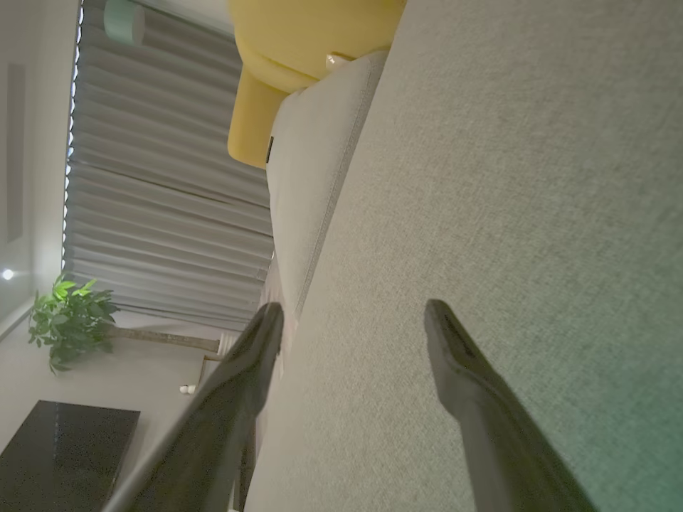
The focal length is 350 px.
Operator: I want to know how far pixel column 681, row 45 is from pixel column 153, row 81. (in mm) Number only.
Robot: 3993
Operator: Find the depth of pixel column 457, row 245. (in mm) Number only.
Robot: 174
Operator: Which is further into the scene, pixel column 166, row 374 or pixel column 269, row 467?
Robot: pixel column 166, row 374
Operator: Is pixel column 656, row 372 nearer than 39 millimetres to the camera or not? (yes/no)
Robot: No
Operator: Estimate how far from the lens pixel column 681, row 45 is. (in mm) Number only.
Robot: 103
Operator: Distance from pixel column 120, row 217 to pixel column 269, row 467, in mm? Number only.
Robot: 3951
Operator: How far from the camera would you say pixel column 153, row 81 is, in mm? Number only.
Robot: 3314
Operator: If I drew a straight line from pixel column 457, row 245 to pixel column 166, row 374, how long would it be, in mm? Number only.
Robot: 3771
